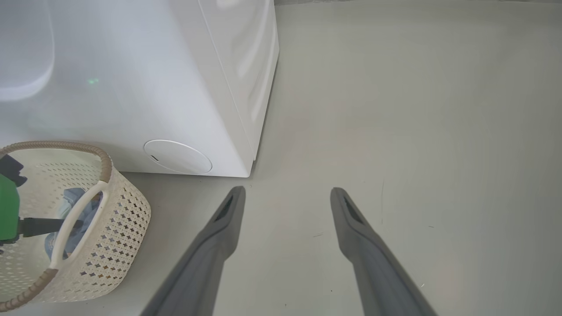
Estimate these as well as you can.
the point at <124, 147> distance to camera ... 0.34 metres
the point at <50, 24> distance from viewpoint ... 0.18 metres
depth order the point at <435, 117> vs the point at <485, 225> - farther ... the point at <435, 117>
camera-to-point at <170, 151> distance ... 0.33 metres
